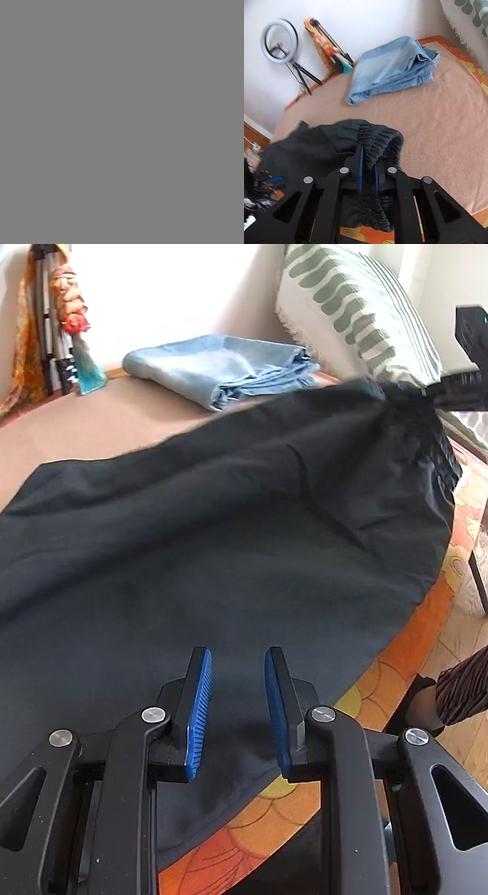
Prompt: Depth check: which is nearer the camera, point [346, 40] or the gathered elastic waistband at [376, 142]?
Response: the gathered elastic waistband at [376, 142]

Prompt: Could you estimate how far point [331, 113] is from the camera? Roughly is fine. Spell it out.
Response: thirty-six centimetres

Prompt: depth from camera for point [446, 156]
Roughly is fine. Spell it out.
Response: fifteen centimetres

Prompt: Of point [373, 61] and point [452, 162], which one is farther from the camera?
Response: point [373, 61]

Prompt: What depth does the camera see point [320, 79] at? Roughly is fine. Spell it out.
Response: sixty-two centimetres

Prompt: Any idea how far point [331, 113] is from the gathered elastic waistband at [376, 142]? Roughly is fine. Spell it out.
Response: twenty-seven centimetres

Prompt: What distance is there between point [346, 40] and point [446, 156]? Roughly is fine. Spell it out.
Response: fifty-five centimetres

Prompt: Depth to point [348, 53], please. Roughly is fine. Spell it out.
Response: forty-eight centimetres

